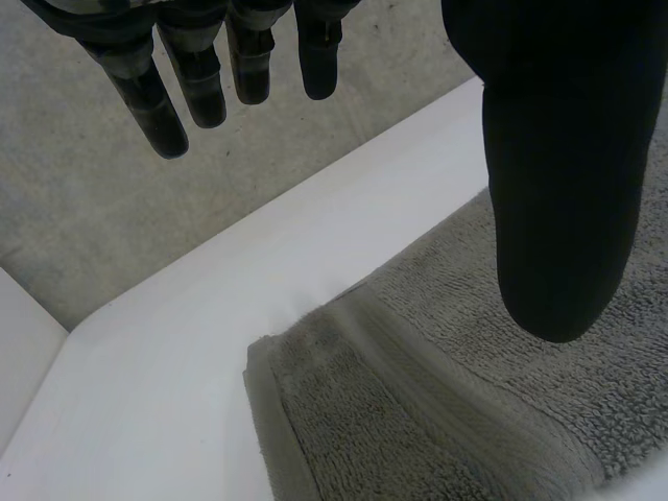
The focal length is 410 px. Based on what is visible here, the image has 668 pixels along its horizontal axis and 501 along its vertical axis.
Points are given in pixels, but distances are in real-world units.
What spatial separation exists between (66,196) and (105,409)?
36.5 centimetres

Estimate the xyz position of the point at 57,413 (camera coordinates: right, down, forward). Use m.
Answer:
(-0.282, 0.163, 0.412)

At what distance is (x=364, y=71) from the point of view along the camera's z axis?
672 millimetres

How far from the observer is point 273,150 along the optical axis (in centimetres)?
66.4

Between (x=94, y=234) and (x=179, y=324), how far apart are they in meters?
0.28

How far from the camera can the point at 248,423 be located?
0.872 feet

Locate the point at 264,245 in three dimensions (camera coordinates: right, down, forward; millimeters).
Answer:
(-90, -10, 522)

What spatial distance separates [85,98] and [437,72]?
55.7 cm

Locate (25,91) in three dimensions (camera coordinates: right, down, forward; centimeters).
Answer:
(-41.0, -21.6, 53.8)

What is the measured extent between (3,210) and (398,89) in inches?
24.77

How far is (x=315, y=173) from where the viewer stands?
692mm

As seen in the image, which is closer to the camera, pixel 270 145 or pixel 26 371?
pixel 26 371

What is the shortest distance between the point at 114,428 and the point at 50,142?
1.419 feet

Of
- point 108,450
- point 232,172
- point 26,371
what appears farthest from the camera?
point 232,172

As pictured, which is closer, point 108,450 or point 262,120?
point 108,450

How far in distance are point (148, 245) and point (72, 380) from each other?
0.790 ft

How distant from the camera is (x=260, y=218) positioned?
63.1cm

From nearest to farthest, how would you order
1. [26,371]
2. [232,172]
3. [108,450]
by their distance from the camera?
[108,450] → [26,371] → [232,172]

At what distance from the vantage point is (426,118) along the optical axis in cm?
65.4

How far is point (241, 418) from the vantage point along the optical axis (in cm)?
27.4

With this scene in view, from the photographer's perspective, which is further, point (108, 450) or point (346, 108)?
point (346, 108)

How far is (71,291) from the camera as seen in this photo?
63.2cm

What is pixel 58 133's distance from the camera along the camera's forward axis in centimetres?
56.4
